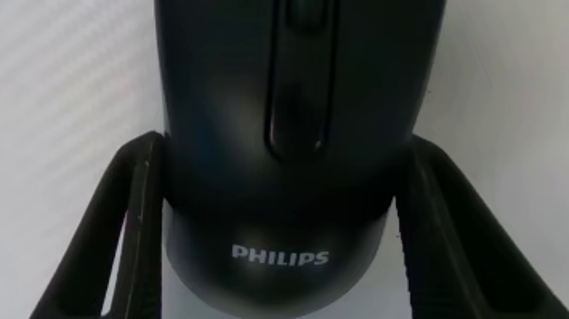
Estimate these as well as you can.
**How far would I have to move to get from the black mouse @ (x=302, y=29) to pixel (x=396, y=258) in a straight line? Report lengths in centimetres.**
8.2 centimetres

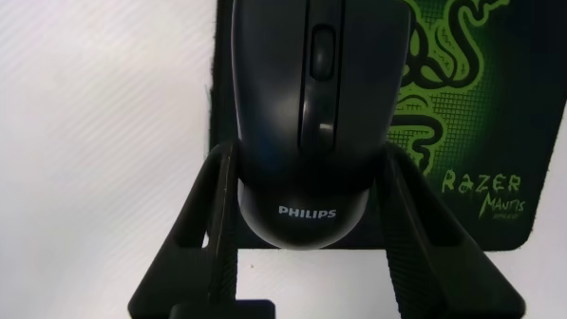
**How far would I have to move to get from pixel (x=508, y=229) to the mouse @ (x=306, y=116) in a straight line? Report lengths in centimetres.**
26.0 centimetres

